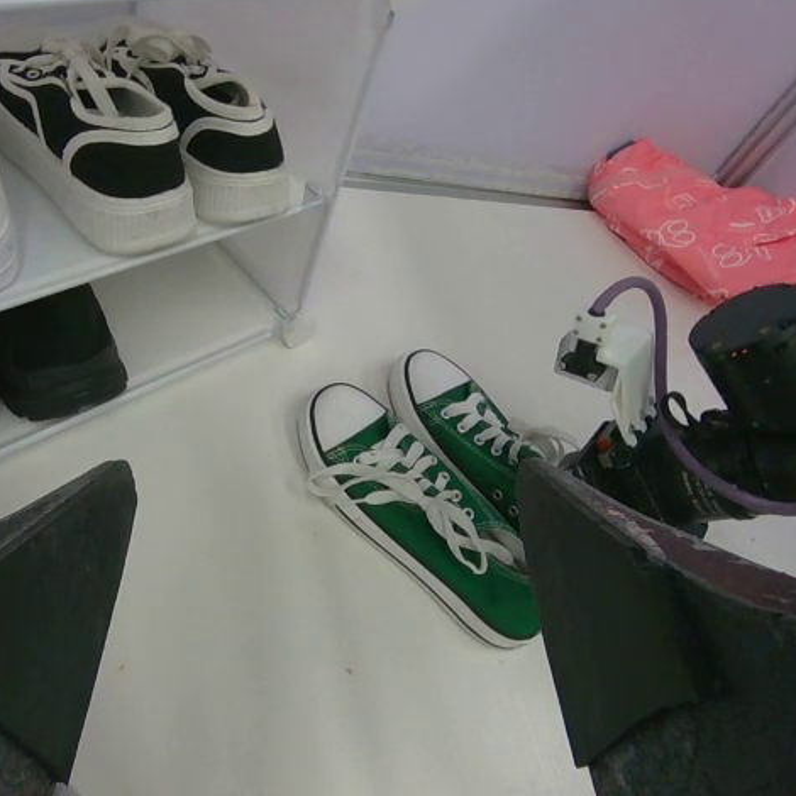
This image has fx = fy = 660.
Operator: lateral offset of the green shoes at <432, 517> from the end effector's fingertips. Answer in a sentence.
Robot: To line the gripper up with the green shoes at <432, 517>, it needs to move 7.8 cm to the right.
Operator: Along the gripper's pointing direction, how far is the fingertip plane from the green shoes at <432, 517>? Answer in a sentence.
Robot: The fingertips would come level with the green shoes at <432, 517> after a forward move of 16.0 cm.
